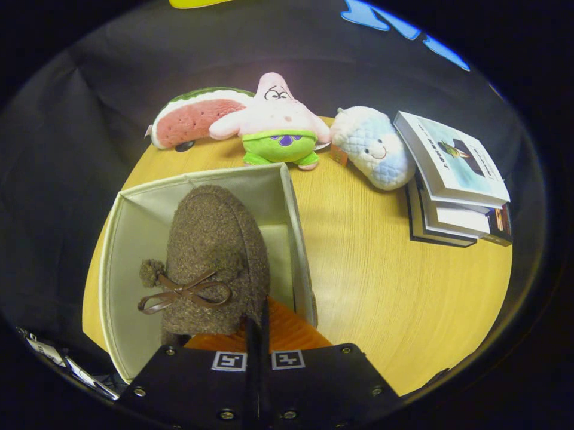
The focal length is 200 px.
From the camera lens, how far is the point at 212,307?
0.10 metres

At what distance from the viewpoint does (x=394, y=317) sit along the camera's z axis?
23.9 centimetres

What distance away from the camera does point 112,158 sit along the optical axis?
22.11 inches

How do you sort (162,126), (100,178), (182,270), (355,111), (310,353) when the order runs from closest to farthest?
(310,353) < (182,270) < (355,111) < (162,126) < (100,178)

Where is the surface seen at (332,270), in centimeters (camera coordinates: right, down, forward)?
(7.1, 9.6, 28.3)

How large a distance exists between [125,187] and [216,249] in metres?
0.48

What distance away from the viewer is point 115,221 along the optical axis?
0.482ft

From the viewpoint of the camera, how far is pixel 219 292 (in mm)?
102

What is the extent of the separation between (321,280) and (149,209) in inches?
10.36

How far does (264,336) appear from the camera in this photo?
0.08 metres

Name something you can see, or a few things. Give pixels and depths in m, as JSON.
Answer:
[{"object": "watermelon plush", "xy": [195, 119], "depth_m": 0.332}, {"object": "open beige storage box", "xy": [138, 215], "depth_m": 0.182}, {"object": "pale blue plush", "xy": [374, 146], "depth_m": 0.278}, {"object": "pink star plush", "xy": [278, 122], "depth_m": 0.278}, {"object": "wooden table", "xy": [398, 280], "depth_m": 0.267}, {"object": "brown fuzzy shoe", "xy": [216, 257], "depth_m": 0.113}]

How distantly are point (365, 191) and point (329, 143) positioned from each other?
127 mm

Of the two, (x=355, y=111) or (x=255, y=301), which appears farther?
(x=355, y=111)

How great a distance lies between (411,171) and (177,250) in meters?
0.34

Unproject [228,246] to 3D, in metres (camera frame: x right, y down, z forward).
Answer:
(-0.037, 0.023, 0.120)

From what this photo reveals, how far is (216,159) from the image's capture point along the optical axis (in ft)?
1.30

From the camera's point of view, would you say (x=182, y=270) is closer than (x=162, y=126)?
Yes

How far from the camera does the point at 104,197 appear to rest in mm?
556
